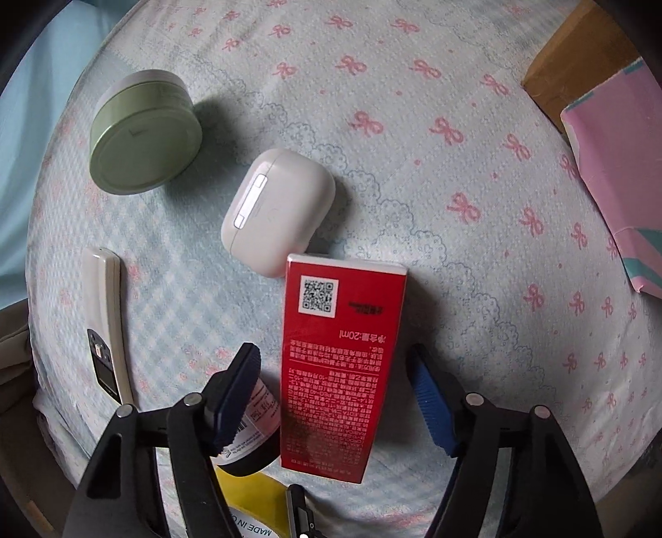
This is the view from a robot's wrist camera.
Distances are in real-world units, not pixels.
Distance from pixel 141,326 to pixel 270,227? about 14.4 cm
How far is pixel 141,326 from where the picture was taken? about 15.5 cm
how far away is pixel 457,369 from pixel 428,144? about 11.3 cm
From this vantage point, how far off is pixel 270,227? about 10.5 cm
